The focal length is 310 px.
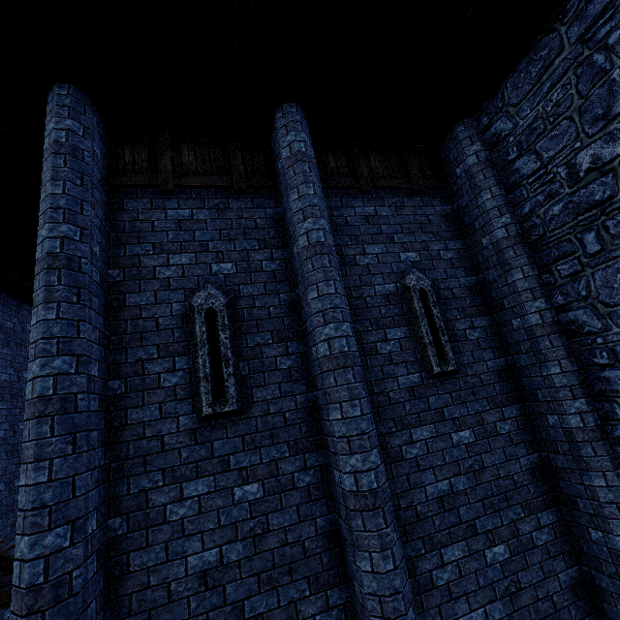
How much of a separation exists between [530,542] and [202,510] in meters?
4.53

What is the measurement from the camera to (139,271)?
4297 mm

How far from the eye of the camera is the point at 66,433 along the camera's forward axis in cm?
292

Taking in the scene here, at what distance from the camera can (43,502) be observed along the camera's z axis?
268 cm

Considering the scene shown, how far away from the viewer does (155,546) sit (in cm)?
341

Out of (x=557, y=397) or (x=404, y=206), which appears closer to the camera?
(x=557, y=397)

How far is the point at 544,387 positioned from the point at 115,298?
6286 millimetres

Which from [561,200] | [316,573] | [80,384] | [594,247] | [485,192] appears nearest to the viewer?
[80,384]

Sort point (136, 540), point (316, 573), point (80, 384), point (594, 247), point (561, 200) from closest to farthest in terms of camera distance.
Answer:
point (80, 384), point (136, 540), point (316, 573), point (594, 247), point (561, 200)

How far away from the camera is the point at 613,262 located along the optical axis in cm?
399

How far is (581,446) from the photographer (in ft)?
14.0

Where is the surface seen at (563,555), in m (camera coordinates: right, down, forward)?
(3.62, 3.51, 4.43)

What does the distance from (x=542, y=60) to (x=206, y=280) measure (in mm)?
5886

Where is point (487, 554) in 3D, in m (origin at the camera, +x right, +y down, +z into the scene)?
(2.40, 3.31, 4.19)

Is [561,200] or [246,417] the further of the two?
[561,200]

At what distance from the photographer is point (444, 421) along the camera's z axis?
464 cm

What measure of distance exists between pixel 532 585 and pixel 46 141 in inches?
336

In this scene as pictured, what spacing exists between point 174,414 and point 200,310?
1.35 metres

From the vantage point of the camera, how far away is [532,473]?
471cm

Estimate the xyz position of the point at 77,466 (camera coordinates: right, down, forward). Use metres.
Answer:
(-2.19, 1.47, 2.91)

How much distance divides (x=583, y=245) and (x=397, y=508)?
173 inches

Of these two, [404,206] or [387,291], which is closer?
[387,291]

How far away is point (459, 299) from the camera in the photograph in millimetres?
5410
